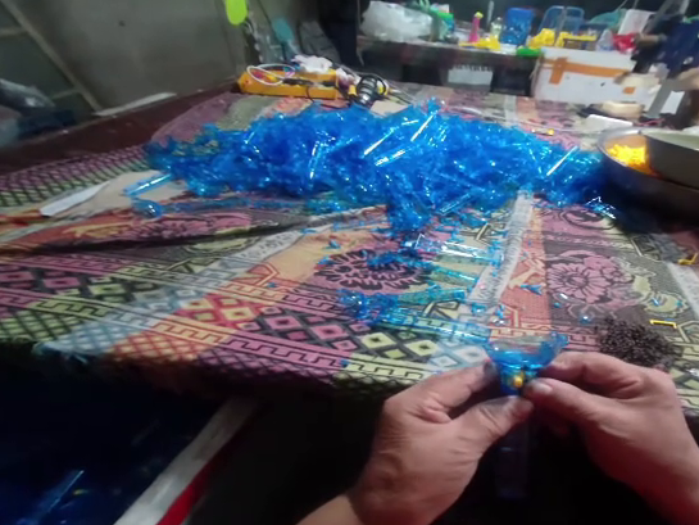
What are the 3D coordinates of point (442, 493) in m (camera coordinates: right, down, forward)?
(0.048, 0.157, 0.199)

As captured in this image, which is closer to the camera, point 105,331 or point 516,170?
point 105,331

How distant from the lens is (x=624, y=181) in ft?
1.951

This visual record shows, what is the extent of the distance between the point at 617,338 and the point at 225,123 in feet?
3.164

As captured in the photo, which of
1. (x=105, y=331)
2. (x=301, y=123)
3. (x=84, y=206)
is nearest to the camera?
(x=105, y=331)

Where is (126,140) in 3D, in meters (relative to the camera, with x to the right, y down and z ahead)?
(-0.378, -0.289, 0.865)

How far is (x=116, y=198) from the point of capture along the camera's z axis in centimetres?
66.3

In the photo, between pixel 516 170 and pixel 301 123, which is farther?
pixel 301 123

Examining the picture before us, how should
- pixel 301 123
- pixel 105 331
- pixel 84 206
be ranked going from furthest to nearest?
pixel 301 123, pixel 84 206, pixel 105 331

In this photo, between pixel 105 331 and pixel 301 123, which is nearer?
pixel 105 331

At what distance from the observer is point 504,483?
0.751 ft

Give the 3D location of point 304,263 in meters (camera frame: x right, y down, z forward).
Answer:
(-0.045, 0.003, 0.509)

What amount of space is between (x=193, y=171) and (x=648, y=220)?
0.729 metres

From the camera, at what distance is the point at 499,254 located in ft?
1.644

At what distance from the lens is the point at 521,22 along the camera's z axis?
245.2 centimetres

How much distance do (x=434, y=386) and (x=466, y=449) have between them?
4.6cm

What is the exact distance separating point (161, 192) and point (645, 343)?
0.691 meters

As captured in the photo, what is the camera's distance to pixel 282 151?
71.2cm

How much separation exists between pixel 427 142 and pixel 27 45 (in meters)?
2.278

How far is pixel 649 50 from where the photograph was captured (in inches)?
35.39

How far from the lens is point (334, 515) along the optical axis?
0.214 metres

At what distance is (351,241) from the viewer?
0.547 meters

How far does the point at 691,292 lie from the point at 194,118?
1.038m
